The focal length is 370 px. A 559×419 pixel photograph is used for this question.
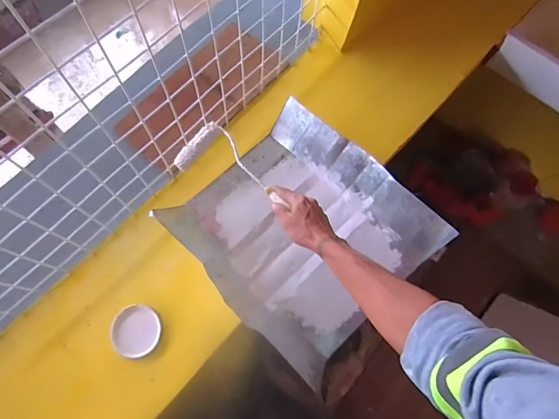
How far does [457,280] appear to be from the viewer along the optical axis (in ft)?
4.902

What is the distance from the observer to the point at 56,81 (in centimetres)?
168.1

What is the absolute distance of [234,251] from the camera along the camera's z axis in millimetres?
718

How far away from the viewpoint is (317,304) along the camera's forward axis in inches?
28.12

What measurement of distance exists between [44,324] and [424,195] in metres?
1.397

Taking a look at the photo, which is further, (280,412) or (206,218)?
(280,412)

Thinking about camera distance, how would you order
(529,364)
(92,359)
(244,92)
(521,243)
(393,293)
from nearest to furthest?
(529,364), (393,293), (92,359), (244,92), (521,243)

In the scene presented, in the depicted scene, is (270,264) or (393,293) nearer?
(393,293)

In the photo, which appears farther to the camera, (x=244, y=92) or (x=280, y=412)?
(x=280, y=412)

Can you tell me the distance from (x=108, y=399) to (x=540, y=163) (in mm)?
1544

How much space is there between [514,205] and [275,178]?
1.179m

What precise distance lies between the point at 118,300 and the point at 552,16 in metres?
1.258

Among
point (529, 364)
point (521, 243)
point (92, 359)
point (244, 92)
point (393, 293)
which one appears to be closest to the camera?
point (529, 364)

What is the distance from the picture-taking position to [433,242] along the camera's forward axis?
0.699m

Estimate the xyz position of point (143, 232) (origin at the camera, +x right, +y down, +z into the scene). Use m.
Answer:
(-0.278, 0.047, 0.734)

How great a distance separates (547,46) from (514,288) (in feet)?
3.206

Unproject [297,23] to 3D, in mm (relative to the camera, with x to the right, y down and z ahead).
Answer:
(33, -372, 746)

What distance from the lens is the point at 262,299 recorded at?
0.682 meters

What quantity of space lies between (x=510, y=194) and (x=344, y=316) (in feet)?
3.652

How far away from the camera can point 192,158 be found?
711mm

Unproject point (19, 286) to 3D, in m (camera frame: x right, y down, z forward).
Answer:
(-0.442, 0.132, 0.592)

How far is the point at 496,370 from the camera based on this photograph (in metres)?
0.327

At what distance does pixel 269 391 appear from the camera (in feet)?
4.061
